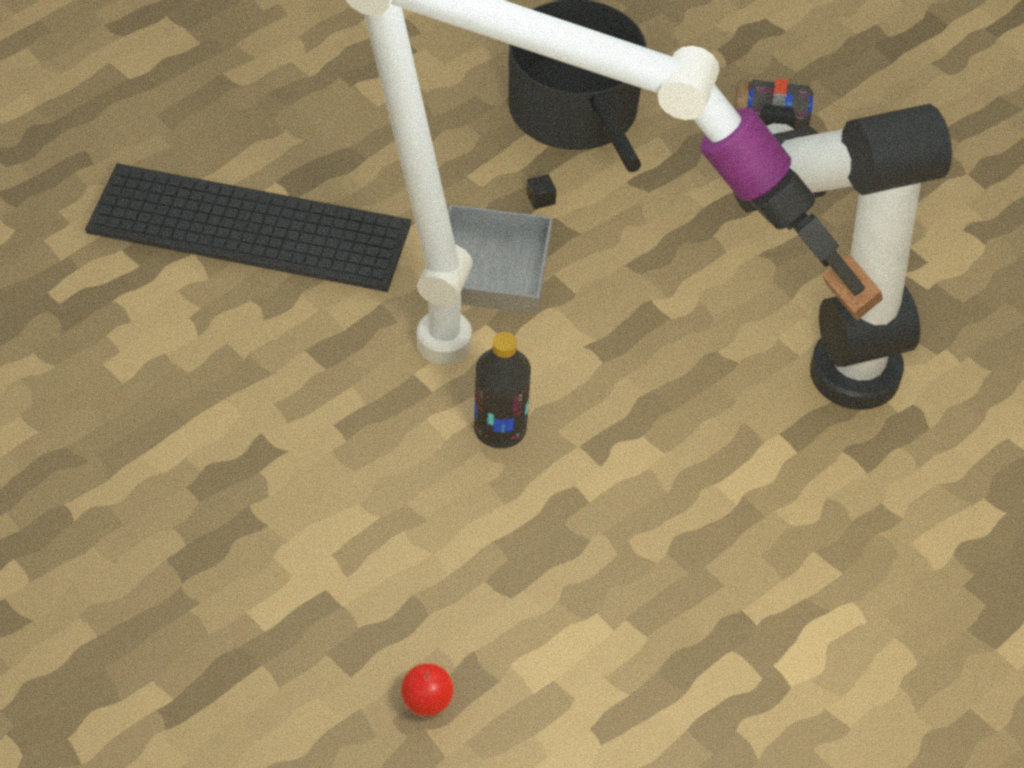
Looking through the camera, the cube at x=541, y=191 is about 9.1 ft away.
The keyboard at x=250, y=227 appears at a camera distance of 8.9 ft.
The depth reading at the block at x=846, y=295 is 7.4 ft.
